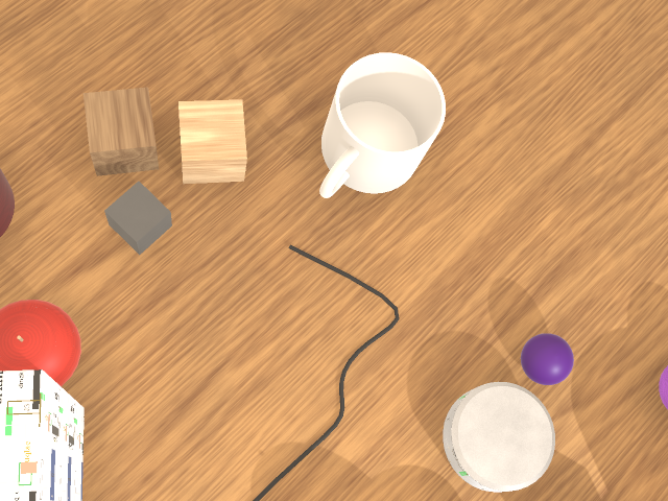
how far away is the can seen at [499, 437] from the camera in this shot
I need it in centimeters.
70.6 centimeters.
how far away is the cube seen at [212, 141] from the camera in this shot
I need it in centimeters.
72.3 centimeters.
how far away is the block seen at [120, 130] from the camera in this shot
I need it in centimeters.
71.5 centimeters.
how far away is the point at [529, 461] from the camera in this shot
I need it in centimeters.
70.4 centimeters.
